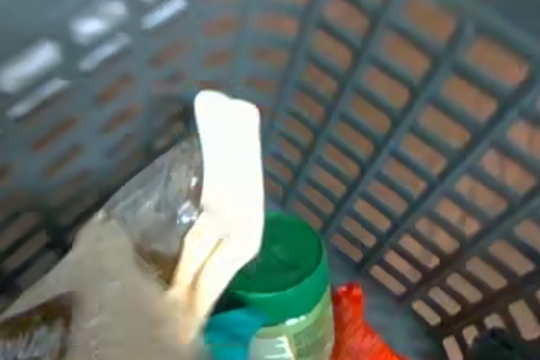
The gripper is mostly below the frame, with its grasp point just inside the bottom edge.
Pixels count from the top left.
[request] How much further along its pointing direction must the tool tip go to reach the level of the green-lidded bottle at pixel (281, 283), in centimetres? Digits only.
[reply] 15.2
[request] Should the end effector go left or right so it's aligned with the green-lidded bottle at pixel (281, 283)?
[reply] right
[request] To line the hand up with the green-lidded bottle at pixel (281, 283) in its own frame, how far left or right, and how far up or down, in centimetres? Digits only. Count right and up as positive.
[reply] [3.9, -10.5]
